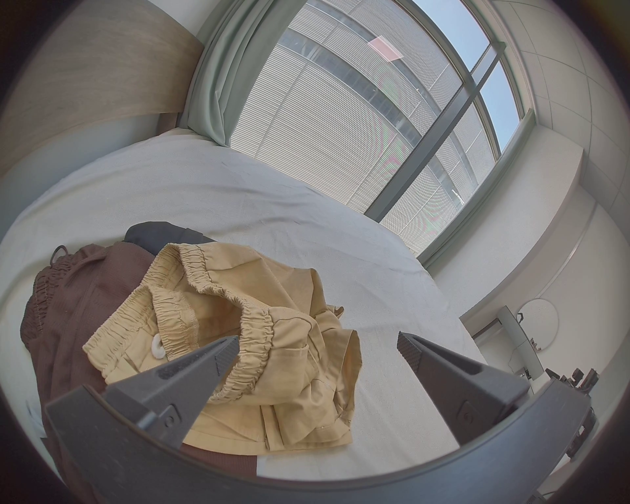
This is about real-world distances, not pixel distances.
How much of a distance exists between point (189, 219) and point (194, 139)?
63.5 cm

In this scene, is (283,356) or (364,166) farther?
(364,166)

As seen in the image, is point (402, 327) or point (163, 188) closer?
point (163, 188)

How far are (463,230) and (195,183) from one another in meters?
2.407

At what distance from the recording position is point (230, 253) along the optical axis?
220 millimetres

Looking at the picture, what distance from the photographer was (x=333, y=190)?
132.3 cm

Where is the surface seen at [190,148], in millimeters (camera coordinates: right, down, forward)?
(-496, -417, 523)

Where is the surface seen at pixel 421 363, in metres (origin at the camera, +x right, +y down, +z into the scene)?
(0.052, 0.054, 0.066)

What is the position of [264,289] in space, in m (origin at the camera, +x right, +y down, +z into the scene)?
(-0.067, 0.049, 0.218)

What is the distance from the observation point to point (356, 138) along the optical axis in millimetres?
1077

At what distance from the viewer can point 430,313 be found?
64.5 cm

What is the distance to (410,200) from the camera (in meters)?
1.426

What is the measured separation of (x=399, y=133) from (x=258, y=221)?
4.452 ft

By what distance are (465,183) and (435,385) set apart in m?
2.263

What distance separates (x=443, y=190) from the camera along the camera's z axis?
1.418 m

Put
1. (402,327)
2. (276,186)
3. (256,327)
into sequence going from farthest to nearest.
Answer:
(276,186) > (402,327) > (256,327)

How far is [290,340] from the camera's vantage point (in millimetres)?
138

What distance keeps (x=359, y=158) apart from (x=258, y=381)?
1.405 metres

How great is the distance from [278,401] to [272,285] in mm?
139

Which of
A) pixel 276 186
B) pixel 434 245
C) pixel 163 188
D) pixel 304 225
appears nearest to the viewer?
pixel 163 188

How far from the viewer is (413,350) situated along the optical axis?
7.3 centimetres

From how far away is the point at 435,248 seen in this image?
1.748 meters
